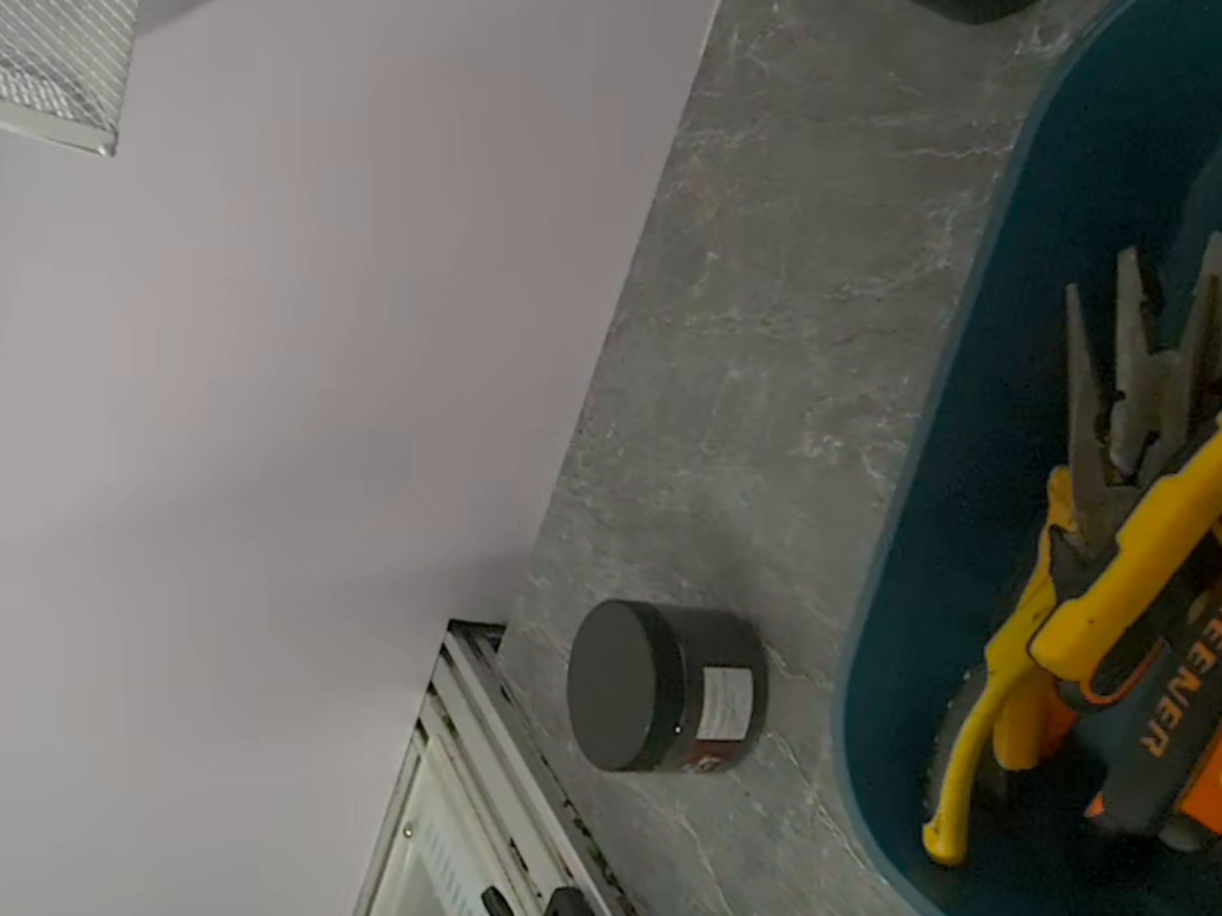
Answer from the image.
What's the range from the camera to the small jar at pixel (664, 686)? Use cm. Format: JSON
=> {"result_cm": 43.4}
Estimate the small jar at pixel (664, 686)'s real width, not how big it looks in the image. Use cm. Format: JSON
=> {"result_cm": 8.3}
